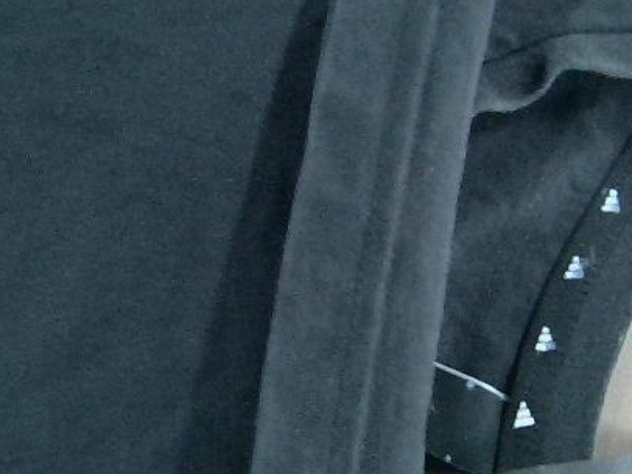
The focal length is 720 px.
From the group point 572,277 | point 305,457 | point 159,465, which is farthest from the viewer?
point 572,277

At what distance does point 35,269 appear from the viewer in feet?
0.533

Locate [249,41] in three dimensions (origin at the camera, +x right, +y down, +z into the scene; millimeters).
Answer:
(-16, -48, 177)

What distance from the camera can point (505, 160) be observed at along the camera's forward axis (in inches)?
7.18

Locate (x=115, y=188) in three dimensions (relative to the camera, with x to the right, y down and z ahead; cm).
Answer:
(-4.7, -1.1, 16.8)

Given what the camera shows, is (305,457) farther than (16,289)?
No

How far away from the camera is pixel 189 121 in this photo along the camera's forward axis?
17.2 cm

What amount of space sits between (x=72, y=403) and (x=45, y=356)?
0.039ft

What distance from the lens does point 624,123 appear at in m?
0.188

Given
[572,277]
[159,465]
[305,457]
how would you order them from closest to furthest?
[305,457]
[159,465]
[572,277]

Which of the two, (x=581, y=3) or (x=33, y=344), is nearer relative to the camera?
(x=33, y=344)

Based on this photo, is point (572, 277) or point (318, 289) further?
point (572, 277)

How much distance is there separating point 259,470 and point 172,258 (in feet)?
0.182

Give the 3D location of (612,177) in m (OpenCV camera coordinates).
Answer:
(0.076, -0.015, 0.185)

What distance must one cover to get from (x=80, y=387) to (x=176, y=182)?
0.052m

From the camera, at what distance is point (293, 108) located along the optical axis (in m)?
0.176

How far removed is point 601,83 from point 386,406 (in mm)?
106

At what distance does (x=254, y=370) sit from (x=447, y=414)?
0.154 feet

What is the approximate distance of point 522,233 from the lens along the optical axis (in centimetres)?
18.0

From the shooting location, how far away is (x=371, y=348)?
0.467 ft

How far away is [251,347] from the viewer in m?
0.166

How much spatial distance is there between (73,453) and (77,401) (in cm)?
1.1

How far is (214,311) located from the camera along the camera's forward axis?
0.546ft
